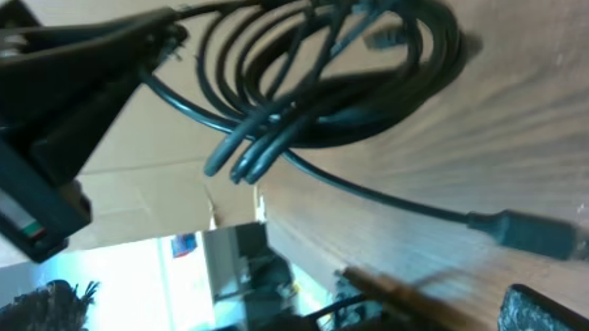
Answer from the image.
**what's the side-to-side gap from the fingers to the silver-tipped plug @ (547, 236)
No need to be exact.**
It's 15 centimeters right.

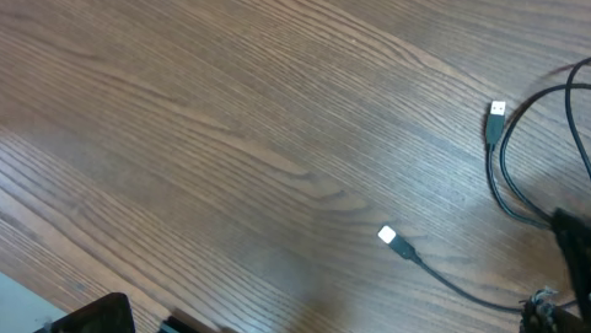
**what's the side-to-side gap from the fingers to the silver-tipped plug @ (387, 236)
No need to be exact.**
It's 6 centimeters right.

